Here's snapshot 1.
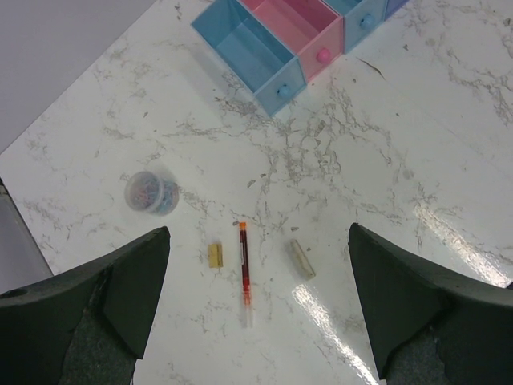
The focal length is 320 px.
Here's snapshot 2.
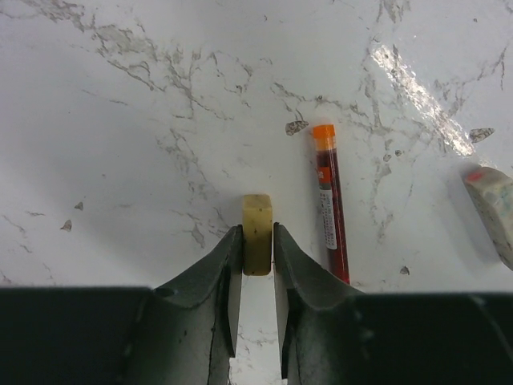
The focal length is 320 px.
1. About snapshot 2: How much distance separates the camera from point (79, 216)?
Around 15.8 centimetres
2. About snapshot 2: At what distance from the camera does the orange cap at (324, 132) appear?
Around 13.8 centimetres
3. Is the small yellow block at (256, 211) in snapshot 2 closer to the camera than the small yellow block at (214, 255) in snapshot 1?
Yes
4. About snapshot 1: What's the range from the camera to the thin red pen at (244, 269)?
Around 42.9 centimetres
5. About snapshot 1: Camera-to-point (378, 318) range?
Around 11.2 centimetres
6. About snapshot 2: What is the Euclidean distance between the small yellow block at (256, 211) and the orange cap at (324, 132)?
Around 4.6 centimetres
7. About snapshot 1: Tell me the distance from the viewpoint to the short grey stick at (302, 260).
Around 40.4 centimetres
